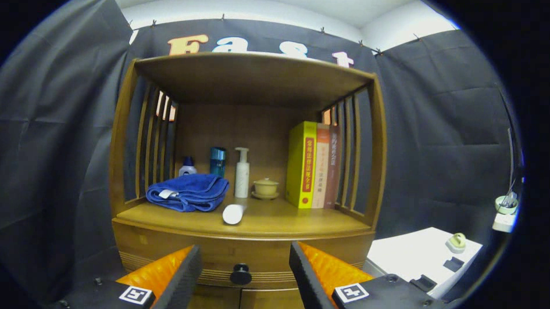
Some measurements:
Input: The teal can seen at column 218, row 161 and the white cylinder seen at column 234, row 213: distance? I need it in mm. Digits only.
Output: 328
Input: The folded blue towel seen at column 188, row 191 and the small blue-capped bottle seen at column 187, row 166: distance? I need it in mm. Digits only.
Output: 241
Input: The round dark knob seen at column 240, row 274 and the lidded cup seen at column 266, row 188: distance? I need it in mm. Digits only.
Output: 386
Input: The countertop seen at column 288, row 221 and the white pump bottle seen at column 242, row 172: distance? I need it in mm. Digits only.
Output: 317
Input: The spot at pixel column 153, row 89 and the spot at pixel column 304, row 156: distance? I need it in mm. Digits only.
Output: 530
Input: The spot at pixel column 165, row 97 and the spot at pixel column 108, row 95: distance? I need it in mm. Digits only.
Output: 879
